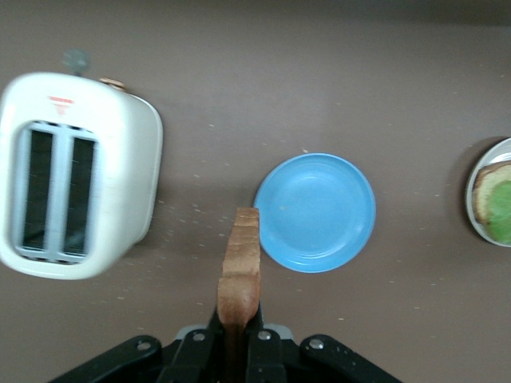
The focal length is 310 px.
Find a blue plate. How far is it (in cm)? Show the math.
Pixel: (314, 203)
Edges: (306, 154), (326, 270)
Size in pixels = sqrt((326 - 306)^2 + (270 - 154)^2) = 118 px
True size ≈ 19.8 cm
Distance from the camera = focal length * true size / size in pixels = 310 * 19.8 / 118 = 52.0 cm
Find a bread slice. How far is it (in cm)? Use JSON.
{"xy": [493, 175], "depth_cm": 52.0}
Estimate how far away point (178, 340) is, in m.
0.12
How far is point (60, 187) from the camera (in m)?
0.32
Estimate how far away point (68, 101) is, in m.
0.31
